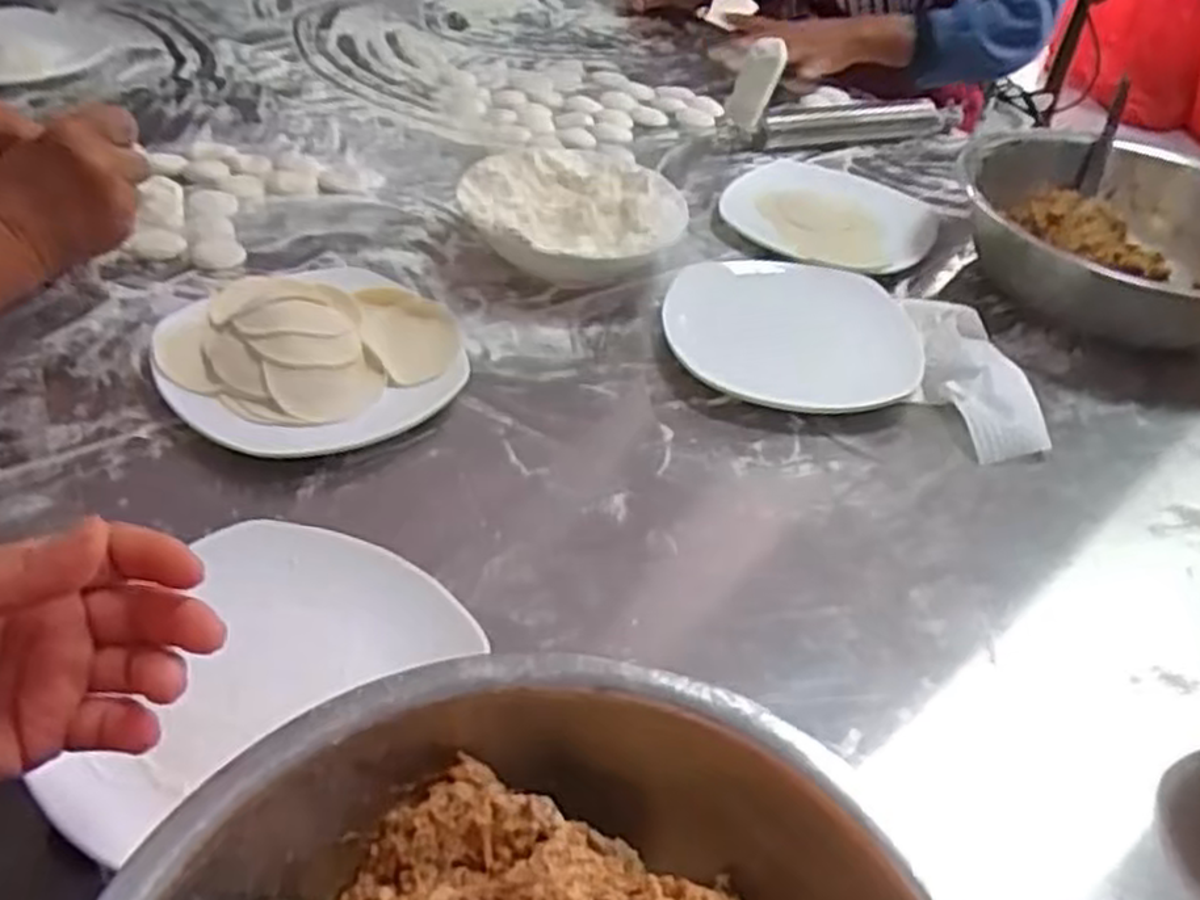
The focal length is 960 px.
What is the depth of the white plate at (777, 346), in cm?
68.9
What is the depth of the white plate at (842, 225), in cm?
83.5
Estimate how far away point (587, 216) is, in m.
0.703
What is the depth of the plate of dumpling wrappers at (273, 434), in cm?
59.9
